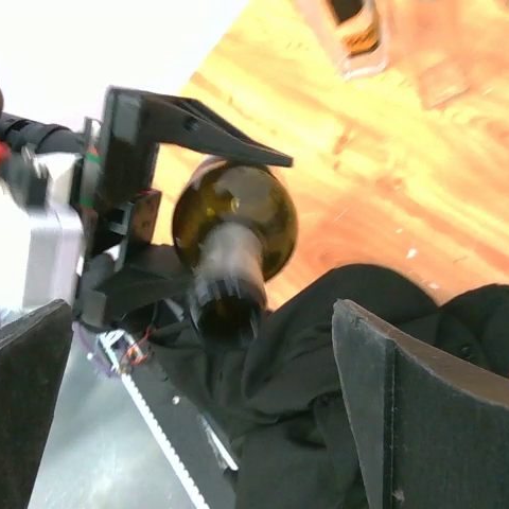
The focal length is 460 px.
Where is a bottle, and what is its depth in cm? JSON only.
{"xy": [234, 225], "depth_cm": 23.8}
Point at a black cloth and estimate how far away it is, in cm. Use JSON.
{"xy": [262, 387], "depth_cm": 44.5}
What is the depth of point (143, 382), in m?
0.601
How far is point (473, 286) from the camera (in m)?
0.429
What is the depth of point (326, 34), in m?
0.515
